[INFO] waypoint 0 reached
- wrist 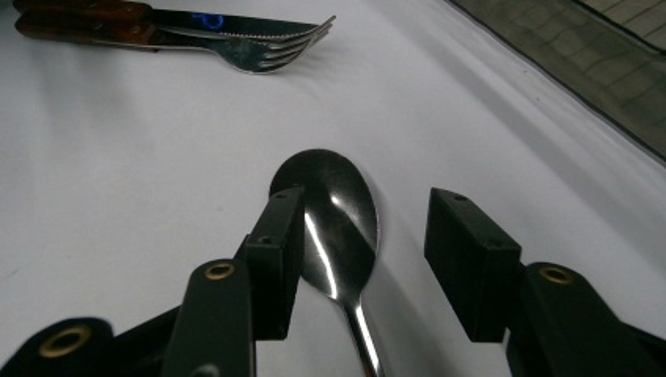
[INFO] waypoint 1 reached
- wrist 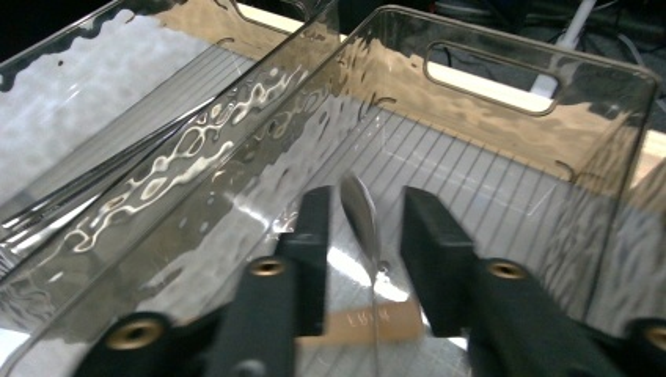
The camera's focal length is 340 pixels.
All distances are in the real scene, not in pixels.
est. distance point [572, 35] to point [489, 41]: 1.361 m
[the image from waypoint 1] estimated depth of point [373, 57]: 0.237 m
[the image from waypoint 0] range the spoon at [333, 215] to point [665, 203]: 0.109 m
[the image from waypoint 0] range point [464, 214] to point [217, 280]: 0.055 m
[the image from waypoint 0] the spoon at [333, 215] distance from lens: 0.109 m
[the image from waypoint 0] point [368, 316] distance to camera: 0.110 m
